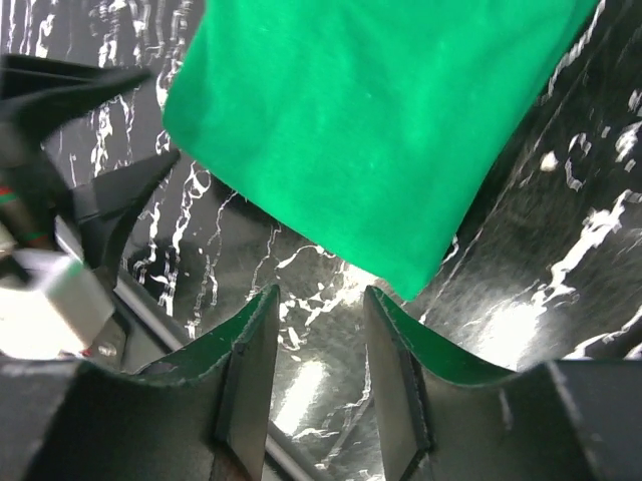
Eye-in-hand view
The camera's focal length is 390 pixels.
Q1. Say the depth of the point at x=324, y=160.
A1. About 22.4 centimeters.

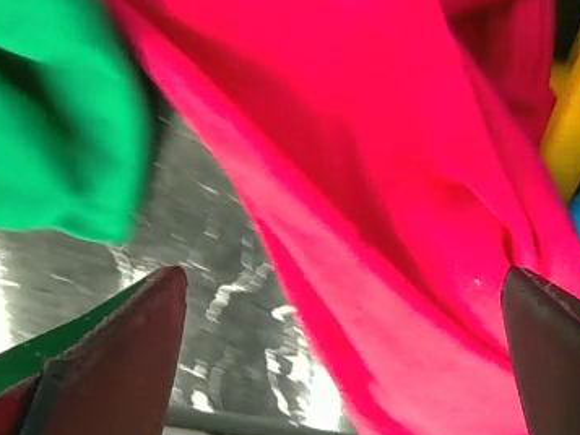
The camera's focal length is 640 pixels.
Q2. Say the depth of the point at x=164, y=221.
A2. About 26.6 centimeters.

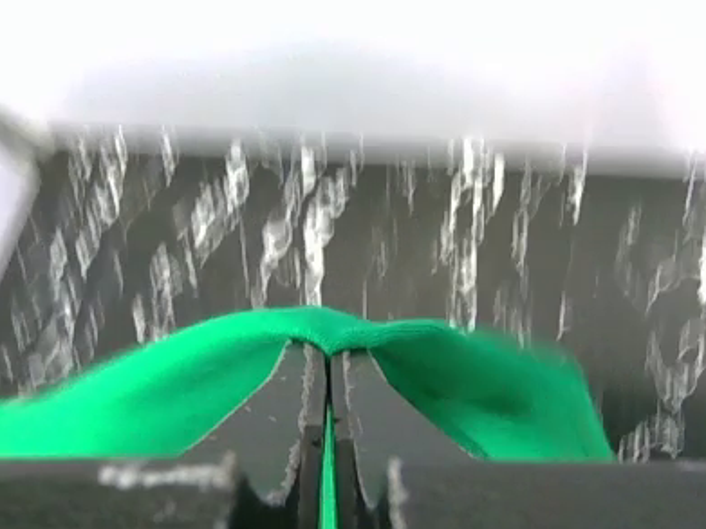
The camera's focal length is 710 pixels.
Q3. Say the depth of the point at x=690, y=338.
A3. About 49.7 centimeters.

